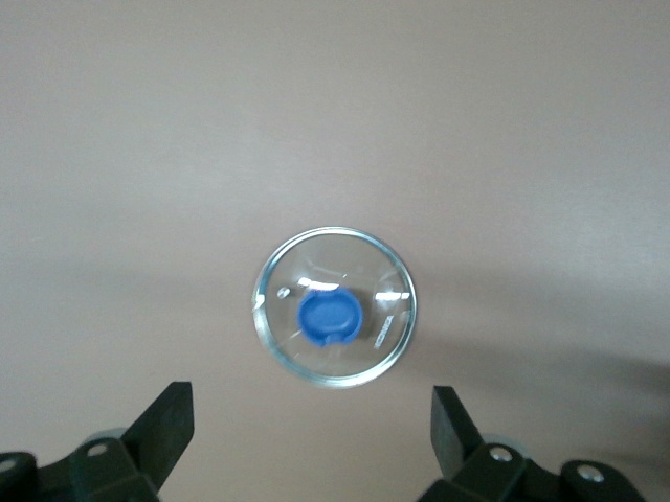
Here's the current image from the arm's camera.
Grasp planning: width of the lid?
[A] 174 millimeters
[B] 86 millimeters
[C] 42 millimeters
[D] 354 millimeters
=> A
